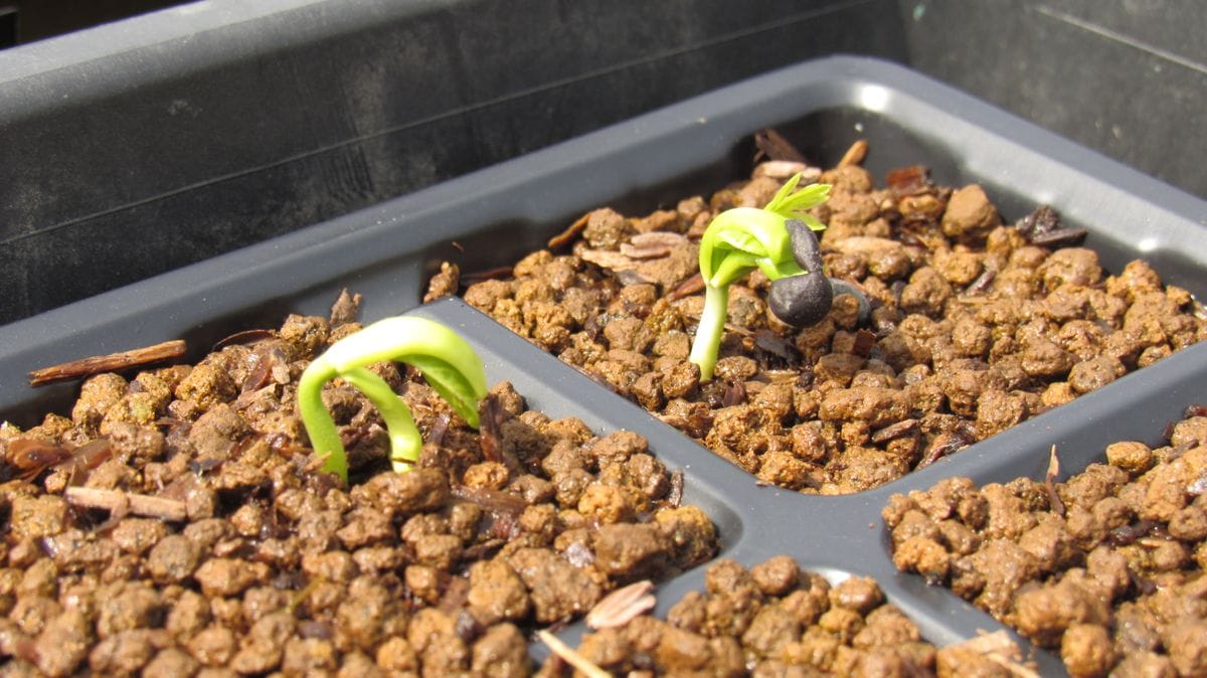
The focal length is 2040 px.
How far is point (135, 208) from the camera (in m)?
0.164
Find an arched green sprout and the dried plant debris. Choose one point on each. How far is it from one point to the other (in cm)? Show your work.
Arched green sprout: at (748, 253), depth ~ 15.2 cm
Dried plant debris: at (109, 363), depth ~ 15.4 cm
Offset across the image ~ 4.9 cm
Depth offset = 15.4 - 15.2 = 0.2 cm
Distance = sqrt(offset across the image**2 + depth offset**2) = sqrt(4.9**2 + 0.2**2) = 4.9 cm
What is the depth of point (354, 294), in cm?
16.6
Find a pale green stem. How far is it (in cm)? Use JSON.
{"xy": [321, 417], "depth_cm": 13.9}
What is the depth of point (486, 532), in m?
0.138
